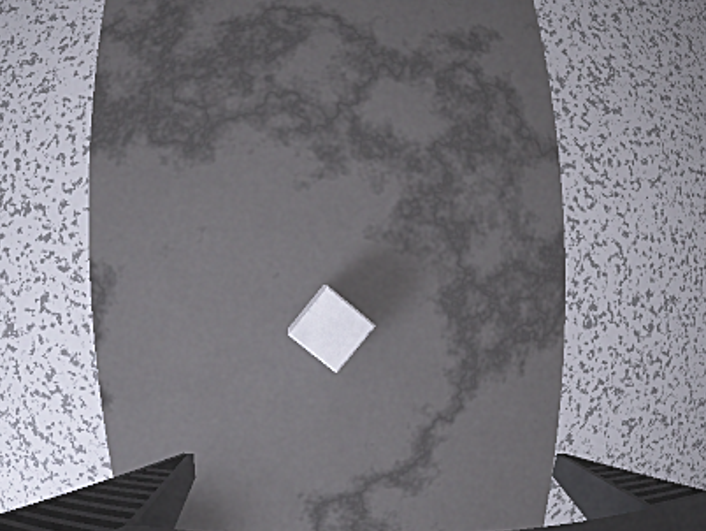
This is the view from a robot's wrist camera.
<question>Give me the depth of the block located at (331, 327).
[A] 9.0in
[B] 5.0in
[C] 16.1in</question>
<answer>A</answer>
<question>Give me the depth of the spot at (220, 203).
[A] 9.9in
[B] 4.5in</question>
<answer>A</answer>
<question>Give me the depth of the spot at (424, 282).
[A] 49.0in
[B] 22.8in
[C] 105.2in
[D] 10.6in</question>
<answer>D</answer>
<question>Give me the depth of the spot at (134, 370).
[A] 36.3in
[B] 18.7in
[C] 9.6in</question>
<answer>C</answer>
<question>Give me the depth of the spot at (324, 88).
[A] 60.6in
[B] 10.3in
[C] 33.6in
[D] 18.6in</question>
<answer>B</answer>
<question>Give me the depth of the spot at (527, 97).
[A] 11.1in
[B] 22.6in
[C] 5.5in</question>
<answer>A</answer>
